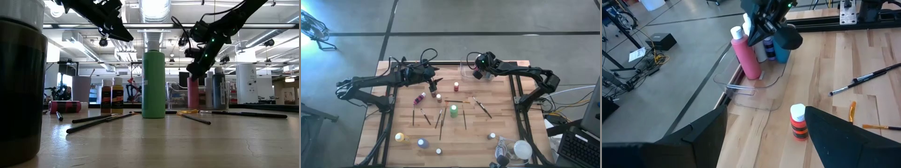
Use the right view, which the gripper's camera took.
Measured from the camera, the closer of the small red bottle at (798, 122) and the pink bottle at (747, 57) is the small red bottle.
For the pink bottle at (747, 57), the width is 5 cm.
Measured point to point, the small red bottle at (798, 122) and the pink bottle at (747, 57) are 23 cm apart.
